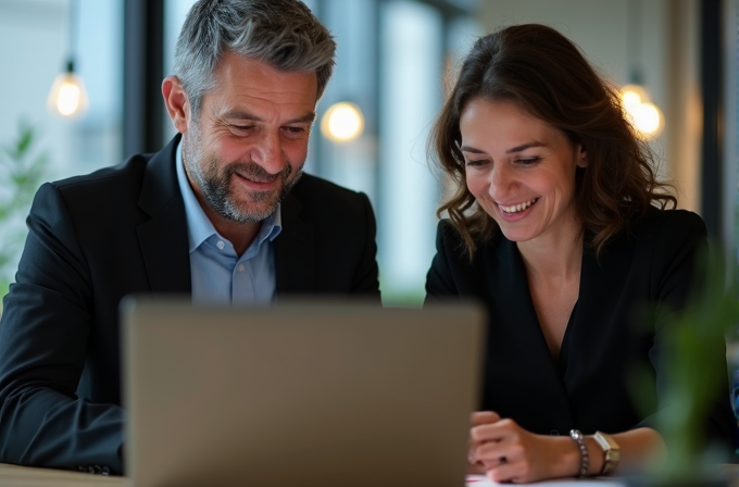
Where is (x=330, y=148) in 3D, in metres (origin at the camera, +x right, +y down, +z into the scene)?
(-0.29, -0.71, 13.65)

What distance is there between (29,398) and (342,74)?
10.7 meters

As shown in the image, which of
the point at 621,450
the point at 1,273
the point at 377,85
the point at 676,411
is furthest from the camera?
the point at 377,85

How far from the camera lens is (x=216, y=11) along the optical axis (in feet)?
13.6

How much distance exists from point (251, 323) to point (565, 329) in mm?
2044

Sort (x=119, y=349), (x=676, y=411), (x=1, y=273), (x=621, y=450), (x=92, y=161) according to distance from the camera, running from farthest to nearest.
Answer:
(x=92, y=161)
(x=1, y=273)
(x=119, y=349)
(x=621, y=450)
(x=676, y=411)

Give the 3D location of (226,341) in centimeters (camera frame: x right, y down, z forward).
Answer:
(-18, 12, 227)

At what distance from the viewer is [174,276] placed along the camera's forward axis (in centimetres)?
413

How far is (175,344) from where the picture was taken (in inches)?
89.1

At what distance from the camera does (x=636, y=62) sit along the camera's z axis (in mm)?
12683

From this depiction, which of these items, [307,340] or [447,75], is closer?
[307,340]

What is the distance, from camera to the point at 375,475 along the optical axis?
246 cm

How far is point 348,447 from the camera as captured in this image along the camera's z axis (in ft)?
7.89

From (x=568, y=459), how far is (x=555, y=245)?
1.25 meters

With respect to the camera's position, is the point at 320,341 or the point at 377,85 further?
the point at 377,85

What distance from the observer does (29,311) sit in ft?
12.2

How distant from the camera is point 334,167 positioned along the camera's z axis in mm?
13721

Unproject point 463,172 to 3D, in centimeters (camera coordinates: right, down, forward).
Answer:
(23, -18, 454)

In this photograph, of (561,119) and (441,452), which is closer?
(441,452)

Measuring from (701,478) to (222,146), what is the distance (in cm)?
206

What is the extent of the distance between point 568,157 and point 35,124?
3936 mm

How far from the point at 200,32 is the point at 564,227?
969mm

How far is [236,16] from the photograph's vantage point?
4088 millimetres
